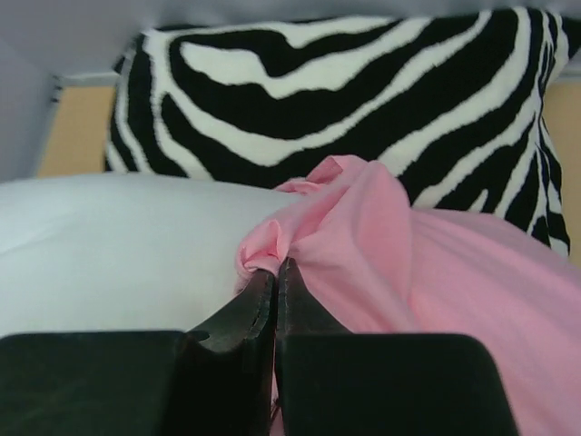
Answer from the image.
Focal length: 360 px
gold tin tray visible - no
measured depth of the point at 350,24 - 46.5 cm
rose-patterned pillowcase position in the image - not in the image
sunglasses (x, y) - sunglasses not found
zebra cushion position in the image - 345,100
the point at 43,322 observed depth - 22.0 cm
